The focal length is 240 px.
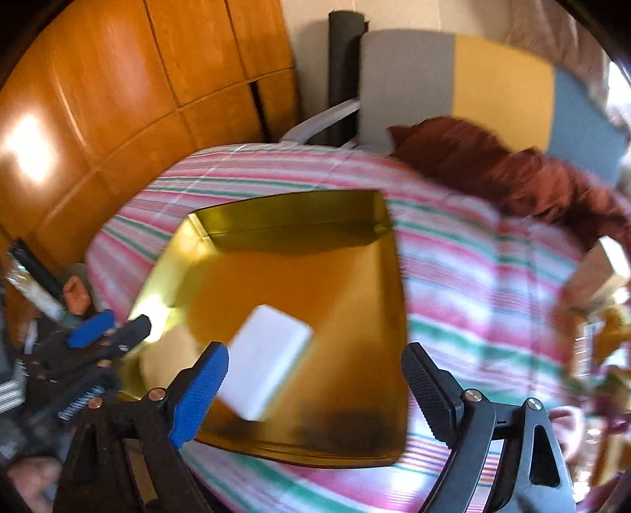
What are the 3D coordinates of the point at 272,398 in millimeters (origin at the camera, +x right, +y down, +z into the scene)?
(-37, 107, 192)

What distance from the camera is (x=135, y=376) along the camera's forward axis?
0.644 ft

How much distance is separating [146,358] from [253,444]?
133mm

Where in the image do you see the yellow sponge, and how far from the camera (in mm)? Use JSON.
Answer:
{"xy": [168, 354], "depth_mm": 193}

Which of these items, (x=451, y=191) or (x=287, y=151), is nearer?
(x=451, y=191)

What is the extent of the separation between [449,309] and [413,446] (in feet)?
0.440

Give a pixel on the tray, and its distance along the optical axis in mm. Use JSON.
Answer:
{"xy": [292, 221], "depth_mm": 318}

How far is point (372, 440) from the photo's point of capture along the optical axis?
157mm

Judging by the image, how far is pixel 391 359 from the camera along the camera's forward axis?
19.7 centimetres

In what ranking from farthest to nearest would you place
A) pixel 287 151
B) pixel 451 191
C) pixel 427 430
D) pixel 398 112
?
pixel 398 112 → pixel 287 151 → pixel 451 191 → pixel 427 430

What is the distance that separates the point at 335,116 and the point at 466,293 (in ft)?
2.498

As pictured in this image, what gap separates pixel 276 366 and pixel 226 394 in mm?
50

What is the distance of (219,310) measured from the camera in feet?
0.852

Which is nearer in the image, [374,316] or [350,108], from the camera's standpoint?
[374,316]

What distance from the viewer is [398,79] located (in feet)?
2.057

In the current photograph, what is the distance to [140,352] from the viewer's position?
0.210 m

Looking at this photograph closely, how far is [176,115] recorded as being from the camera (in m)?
0.644

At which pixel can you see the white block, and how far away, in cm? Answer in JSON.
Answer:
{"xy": [264, 363], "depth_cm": 19.1}

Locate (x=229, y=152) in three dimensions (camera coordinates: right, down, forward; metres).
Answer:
(-0.230, -0.335, 0.568)

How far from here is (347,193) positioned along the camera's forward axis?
10.79 inches
